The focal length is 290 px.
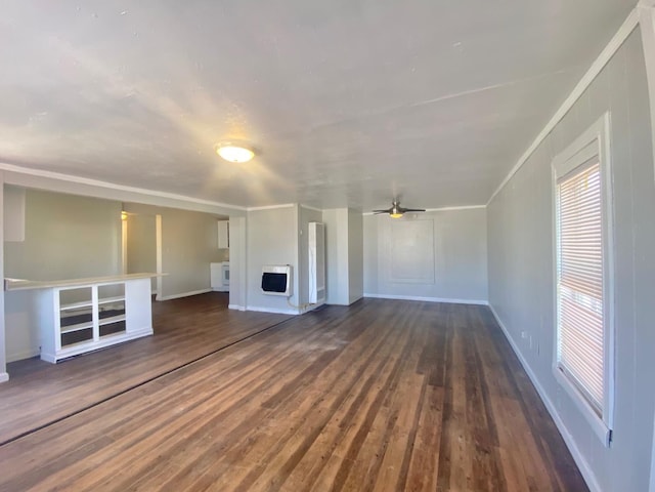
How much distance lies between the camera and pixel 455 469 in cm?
180

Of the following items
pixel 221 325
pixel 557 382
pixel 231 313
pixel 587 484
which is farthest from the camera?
pixel 231 313

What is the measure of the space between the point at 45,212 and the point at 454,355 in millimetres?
6556

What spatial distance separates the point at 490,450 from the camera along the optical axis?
1.97 meters

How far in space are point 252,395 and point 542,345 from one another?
8.69 feet

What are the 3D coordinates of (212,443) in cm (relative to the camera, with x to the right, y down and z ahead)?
(-81, 139, 208)

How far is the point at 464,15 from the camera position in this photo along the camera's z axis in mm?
1133

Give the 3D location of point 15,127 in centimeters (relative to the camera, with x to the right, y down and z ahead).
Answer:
(-228, -86, 215)

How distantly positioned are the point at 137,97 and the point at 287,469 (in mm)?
2408

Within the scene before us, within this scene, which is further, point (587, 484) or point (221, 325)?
point (221, 325)

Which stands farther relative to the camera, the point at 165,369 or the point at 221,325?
the point at 221,325

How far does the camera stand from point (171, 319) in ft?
18.9

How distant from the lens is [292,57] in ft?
4.50

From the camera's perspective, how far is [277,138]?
2.39 metres

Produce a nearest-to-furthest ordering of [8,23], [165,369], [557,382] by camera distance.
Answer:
[8,23] < [557,382] < [165,369]

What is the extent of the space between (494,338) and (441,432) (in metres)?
2.69

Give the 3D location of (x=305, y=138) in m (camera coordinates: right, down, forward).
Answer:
(-0.18, -0.87, 2.40)

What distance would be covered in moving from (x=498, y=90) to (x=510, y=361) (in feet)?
10.1

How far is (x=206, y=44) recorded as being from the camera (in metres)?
1.27

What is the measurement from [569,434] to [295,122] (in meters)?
2.82

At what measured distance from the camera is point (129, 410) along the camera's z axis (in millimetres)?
2486

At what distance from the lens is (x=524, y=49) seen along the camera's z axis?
4.39ft

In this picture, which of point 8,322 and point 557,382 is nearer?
point 557,382
